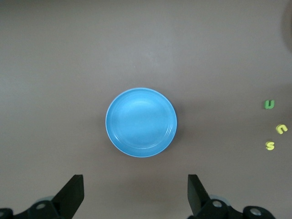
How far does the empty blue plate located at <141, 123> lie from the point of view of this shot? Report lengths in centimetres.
50.6
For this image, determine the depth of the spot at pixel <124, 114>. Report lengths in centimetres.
50.2
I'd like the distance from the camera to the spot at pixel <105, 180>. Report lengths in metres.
0.546
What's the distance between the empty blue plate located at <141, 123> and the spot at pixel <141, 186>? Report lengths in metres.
0.203
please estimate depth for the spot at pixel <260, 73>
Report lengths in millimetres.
483
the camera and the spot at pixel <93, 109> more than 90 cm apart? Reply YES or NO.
NO.
